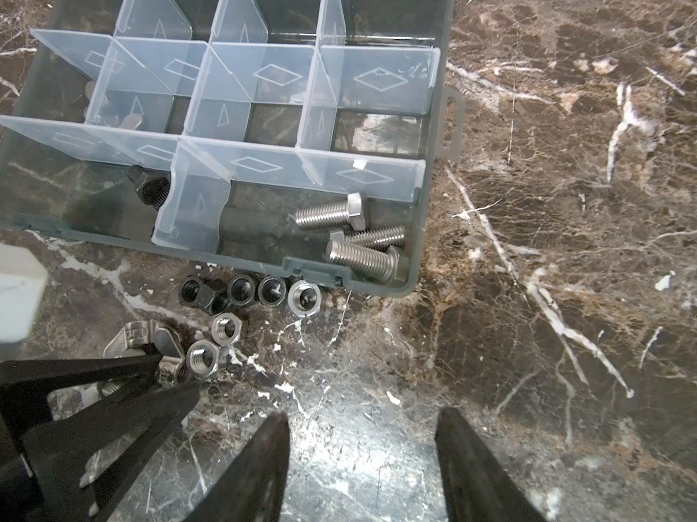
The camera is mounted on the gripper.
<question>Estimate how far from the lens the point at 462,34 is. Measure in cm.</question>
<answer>22.3 cm</answer>
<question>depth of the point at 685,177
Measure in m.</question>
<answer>0.177 m</answer>
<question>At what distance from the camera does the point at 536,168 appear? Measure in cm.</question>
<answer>19.6 cm</answer>
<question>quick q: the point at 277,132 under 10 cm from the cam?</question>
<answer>No</answer>
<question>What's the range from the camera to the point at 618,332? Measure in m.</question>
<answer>0.171 m</answer>
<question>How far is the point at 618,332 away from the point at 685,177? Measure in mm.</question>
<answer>106 mm</answer>
